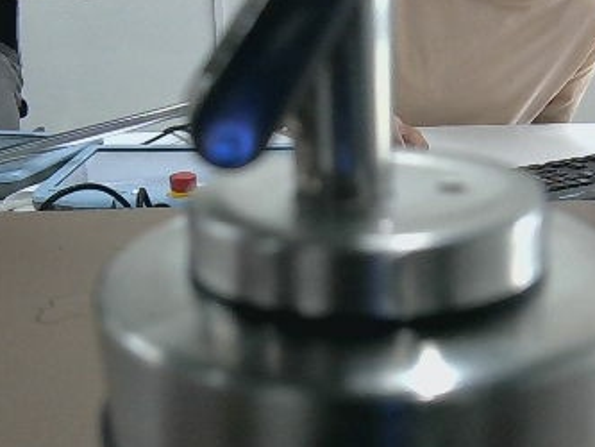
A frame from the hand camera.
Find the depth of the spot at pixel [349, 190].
Approximately 8.0 in
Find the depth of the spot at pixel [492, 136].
Approximately 47.9 in
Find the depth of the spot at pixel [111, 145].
Approximately 43.5 in
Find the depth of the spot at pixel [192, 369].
Approximately 7.5 in
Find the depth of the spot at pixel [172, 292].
Approximately 9.3 in
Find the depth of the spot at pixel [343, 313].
Approximately 7.6 in
